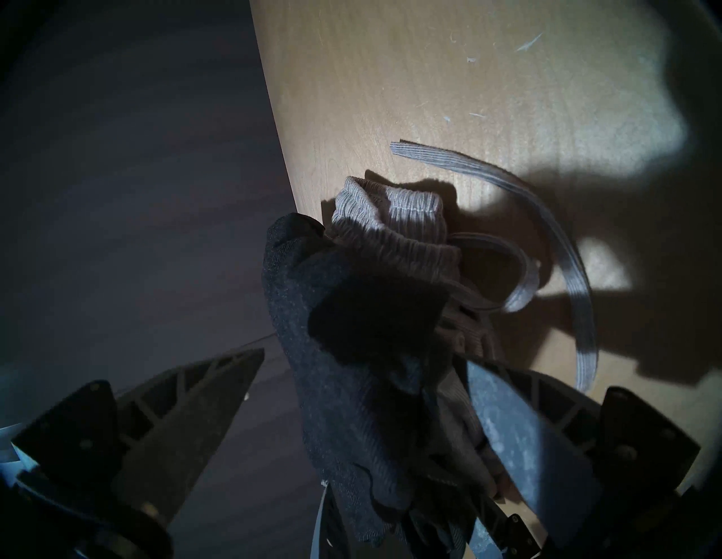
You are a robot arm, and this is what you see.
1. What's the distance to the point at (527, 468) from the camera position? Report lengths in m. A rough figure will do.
Around 0.06 meters
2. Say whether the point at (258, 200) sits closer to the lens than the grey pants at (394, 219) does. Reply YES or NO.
NO
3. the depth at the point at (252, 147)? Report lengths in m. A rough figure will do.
Around 0.82 meters
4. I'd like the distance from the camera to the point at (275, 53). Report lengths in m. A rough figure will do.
Around 0.30 meters
